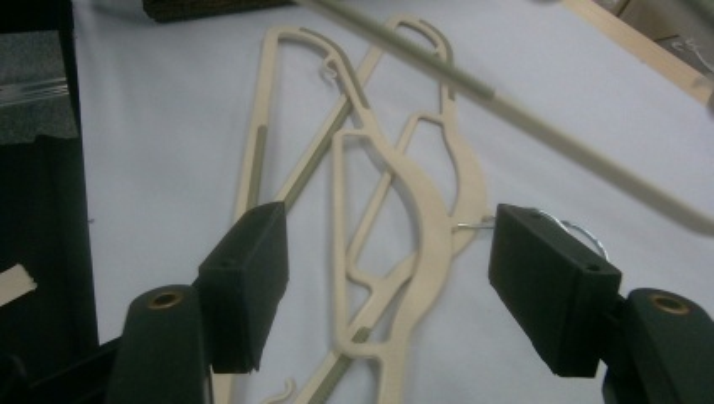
Operator: what's the real distance point column 189, row 148 to point column 467, row 270
A rough figure will do.
Robot: Looks like 20 cm.
Operator: what's the real distance point column 238, row 116 to point column 290, row 58
A rough figure will do.
Robot: Looks like 8 cm.
Operator: what's the real distance point column 341, row 105 to point column 443, row 241
A rough figure will do.
Robot: Looks like 14 cm.
Operator: In terms of distance to the camera, which is greater: point column 341, row 105 or point column 189, row 148?
Robot: Point column 341, row 105, it's more distant.
Operator: Estimate the distance from the camera to point column 238, row 116. A rough figure will do.
Robot: I'd say 27 cm.
Operator: Camera-to-point column 290, row 58 range? A rough figure will do.
Robot: It's 32 cm away.
Operator: I'd like the distance from the camera to point column 443, row 241. A rough figure will do.
Robot: About 22 cm from the camera.
